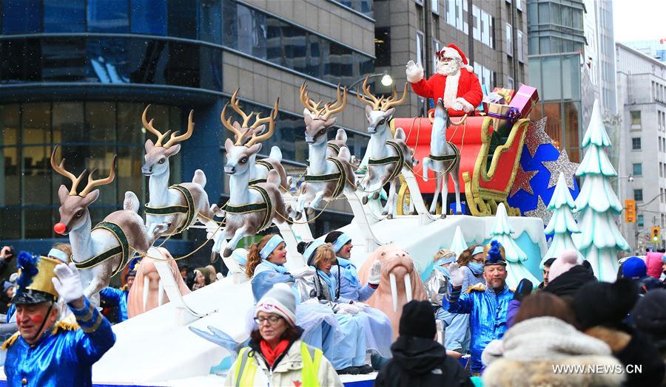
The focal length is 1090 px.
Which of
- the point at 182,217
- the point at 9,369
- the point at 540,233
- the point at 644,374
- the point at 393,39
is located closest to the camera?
the point at 644,374

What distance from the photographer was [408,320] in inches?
227

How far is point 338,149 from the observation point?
16.9m

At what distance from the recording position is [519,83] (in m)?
58.8

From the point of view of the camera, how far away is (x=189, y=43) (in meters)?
30.4

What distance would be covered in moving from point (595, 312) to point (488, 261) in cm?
491

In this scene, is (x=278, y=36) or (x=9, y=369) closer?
(x=9, y=369)

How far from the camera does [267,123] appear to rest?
112 feet

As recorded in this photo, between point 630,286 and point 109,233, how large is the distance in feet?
25.4

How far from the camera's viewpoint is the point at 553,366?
4.55m

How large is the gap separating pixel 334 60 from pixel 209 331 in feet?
91.0

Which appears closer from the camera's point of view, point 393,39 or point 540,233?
point 540,233

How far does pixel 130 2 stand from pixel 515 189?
13.4 meters

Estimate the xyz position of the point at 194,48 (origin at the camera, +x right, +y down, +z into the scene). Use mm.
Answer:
(-3846, -4053, 30500)

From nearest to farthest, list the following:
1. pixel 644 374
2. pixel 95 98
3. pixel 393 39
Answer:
pixel 644 374 < pixel 95 98 < pixel 393 39

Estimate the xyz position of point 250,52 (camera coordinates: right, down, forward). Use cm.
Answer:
(-250, -429, 3316)

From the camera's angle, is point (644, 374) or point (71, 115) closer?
point (644, 374)

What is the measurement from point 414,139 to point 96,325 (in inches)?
603

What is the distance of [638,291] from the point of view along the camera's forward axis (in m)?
5.24

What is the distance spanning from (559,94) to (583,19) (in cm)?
2578

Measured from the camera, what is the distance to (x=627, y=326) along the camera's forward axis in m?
5.03

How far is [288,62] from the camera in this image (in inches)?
1406

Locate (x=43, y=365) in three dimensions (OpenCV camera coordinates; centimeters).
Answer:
(-161, 95, 607)
